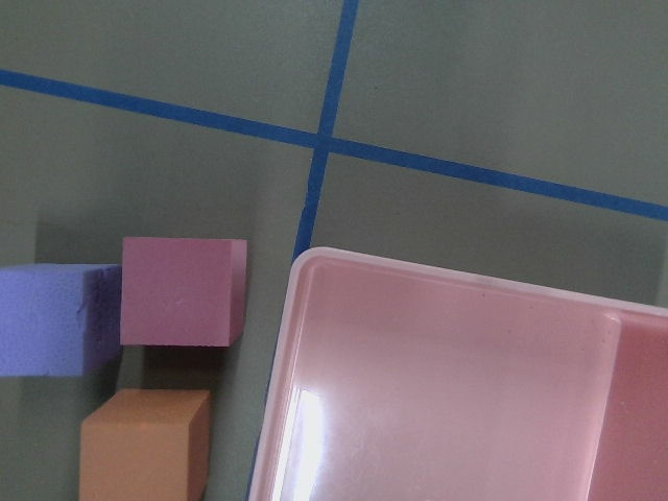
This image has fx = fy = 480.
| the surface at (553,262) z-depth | 34.4 cm |
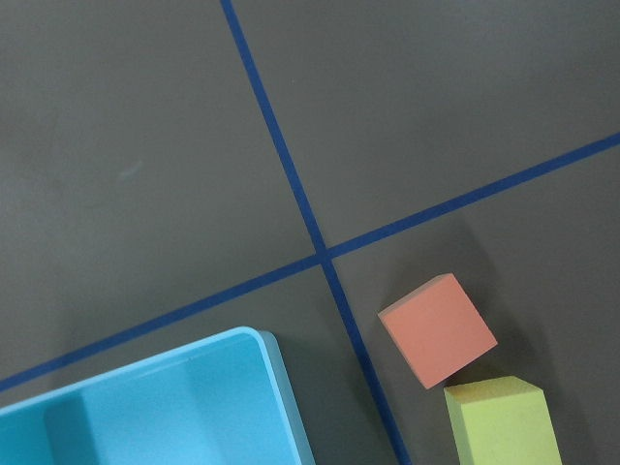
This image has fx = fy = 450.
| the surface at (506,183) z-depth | 40.4 cm |
